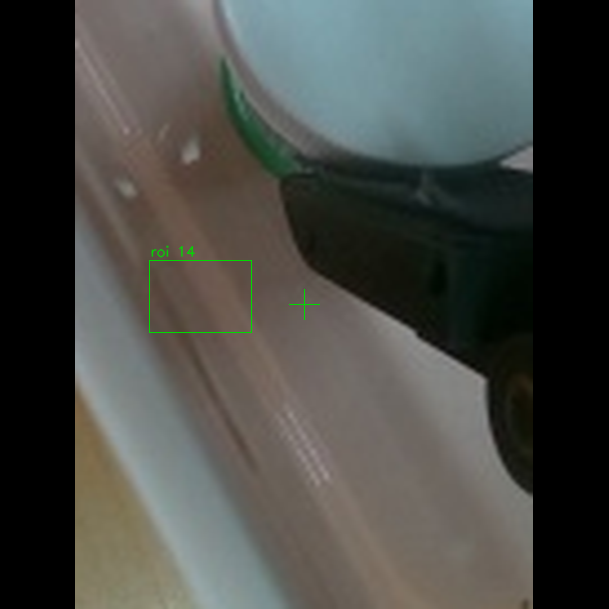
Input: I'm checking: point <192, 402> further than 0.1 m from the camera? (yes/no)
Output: yes
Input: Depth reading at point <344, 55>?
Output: 0.081 m
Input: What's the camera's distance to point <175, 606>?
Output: 0.166 m
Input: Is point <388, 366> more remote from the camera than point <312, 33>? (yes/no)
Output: yes
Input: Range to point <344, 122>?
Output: 0.083 m
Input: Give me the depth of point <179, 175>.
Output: 0.158 m
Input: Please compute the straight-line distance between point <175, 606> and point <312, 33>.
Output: 0.112 m
